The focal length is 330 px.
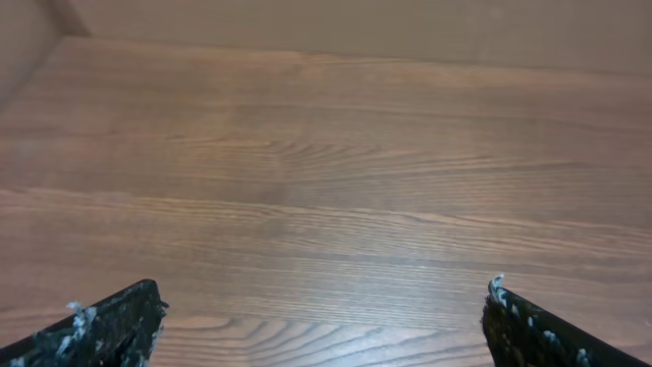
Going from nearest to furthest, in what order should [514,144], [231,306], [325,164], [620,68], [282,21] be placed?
[231,306] < [325,164] < [514,144] < [282,21] < [620,68]

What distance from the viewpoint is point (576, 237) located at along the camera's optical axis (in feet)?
1.587

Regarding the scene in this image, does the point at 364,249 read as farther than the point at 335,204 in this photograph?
No

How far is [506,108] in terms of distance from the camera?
63.1cm

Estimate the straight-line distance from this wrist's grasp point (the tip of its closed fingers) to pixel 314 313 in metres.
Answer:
0.338

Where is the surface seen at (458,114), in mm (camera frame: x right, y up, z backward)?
(245, 129, -614)

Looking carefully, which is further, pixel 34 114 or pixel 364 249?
pixel 34 114

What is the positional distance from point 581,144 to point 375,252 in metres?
0.445

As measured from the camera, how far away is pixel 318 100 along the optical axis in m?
0.617

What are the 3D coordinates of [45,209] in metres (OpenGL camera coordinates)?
(-0.403, -0.036, -0.468)

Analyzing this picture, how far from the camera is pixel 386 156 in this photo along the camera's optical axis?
55.1cm

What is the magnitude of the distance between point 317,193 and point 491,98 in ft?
1.335

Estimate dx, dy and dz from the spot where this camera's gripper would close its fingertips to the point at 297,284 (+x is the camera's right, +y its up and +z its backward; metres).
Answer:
(-0.037, -0.096, -0.331)

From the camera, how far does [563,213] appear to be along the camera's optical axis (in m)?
0.505

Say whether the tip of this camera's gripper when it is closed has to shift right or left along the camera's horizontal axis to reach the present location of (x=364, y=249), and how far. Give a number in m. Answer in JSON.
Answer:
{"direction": "right", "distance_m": 0.052}

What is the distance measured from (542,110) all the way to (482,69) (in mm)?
146

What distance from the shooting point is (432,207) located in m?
0.501

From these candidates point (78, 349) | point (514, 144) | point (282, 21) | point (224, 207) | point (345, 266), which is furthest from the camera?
point (282, 21)

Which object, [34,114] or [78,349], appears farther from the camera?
[34,114]

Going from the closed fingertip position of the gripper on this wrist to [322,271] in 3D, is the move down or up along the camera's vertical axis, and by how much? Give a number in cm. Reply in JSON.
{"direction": "down", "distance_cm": 8.2}

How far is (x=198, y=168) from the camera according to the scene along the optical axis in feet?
1.701

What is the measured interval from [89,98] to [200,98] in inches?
7.81

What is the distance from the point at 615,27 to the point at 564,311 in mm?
569

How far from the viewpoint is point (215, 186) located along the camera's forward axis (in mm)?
503

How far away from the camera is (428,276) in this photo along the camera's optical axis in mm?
441

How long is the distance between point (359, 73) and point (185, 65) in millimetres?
345

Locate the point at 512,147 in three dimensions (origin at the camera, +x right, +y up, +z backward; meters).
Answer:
(0.326, 0.064, -0.577)
